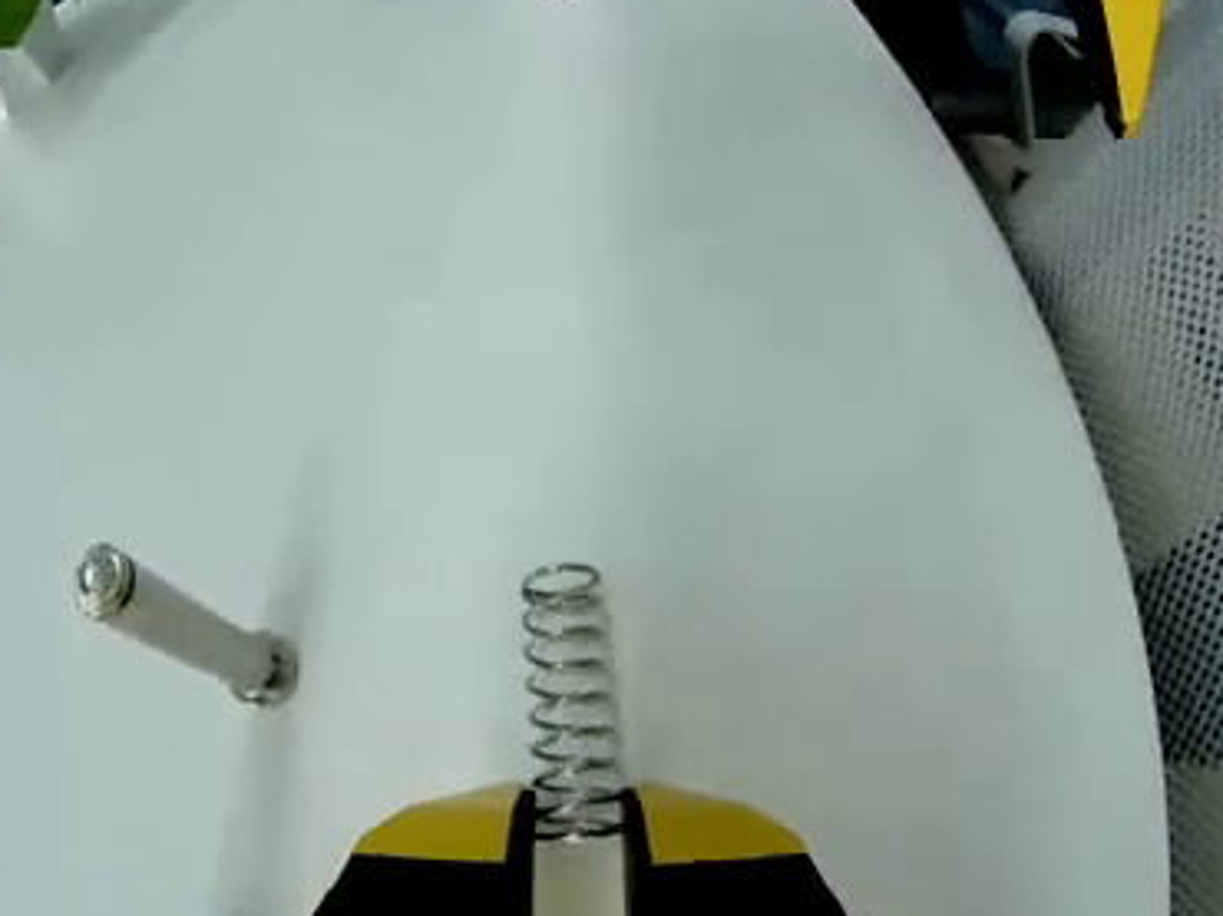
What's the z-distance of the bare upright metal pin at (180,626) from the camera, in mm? ~103 mm.
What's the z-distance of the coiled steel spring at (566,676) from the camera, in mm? ~134 mm.
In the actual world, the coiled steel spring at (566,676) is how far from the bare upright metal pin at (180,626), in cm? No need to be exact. ~7 cm.
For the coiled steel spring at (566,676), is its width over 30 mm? Nope.
